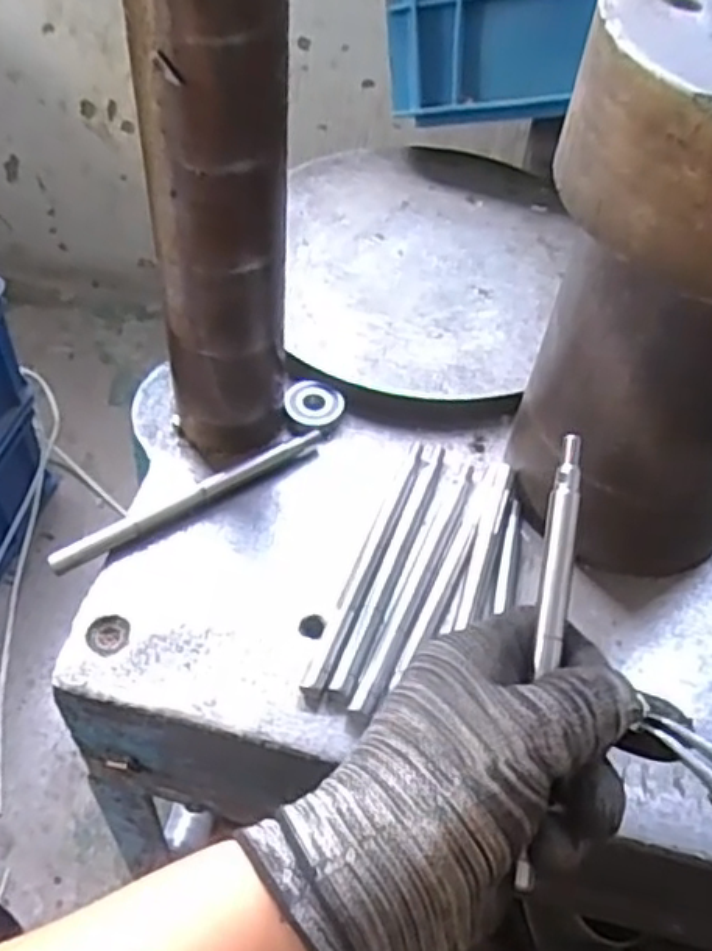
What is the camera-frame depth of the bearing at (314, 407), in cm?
52.0
